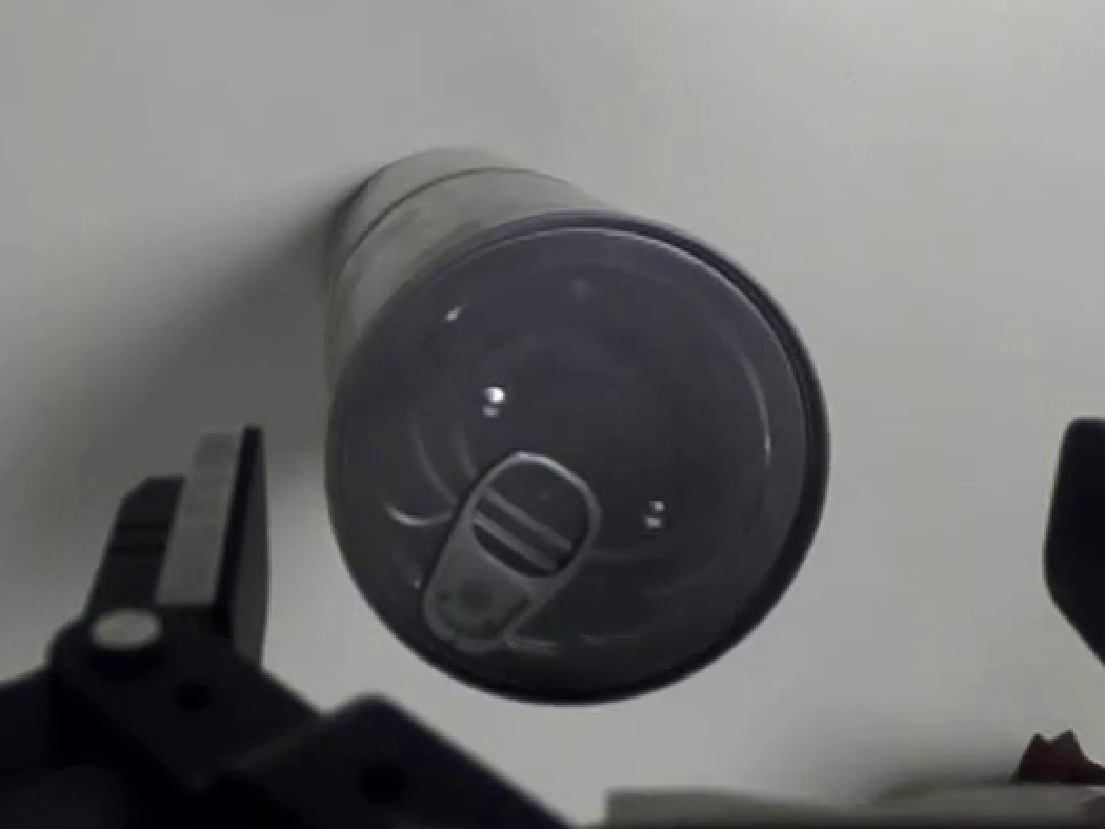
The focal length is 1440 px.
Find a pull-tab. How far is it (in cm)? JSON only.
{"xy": [529, 518], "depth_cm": 21.4}
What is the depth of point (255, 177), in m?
0.411
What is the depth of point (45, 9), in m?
0.401
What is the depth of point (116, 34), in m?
0.403
